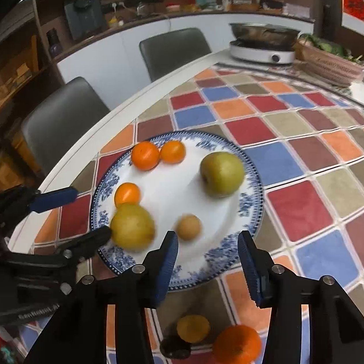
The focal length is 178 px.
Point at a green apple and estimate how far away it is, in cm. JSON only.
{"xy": [221, 174], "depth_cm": 17.0}
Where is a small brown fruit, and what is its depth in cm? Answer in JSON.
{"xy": [188, 226], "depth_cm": 16.4}
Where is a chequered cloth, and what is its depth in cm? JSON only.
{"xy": [299, 202], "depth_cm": 18.8}
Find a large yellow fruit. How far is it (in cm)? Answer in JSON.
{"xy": [132, 226], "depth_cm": 15.1}
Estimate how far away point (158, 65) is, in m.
0.589
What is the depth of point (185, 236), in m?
0.164
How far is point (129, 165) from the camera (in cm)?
23.9
